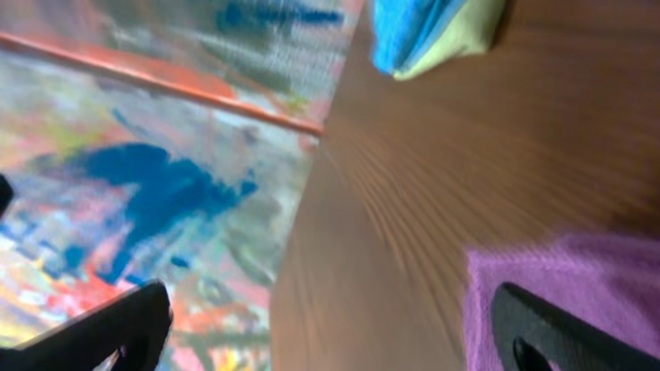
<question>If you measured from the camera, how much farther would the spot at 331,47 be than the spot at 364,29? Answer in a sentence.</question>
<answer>Compared with the spot at 364,29, the spot at 331,47 is farther from the lens by 303 mm.</answer>
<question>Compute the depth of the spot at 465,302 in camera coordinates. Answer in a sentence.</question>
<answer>The spot at 465,302 is at a depth of 215 mm.</answer>
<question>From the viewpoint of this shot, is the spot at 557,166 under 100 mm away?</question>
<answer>no</answer>
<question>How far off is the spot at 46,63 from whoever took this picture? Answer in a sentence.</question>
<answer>The distance between the lens and the spot at 46,63 is 821 mm.</answer>
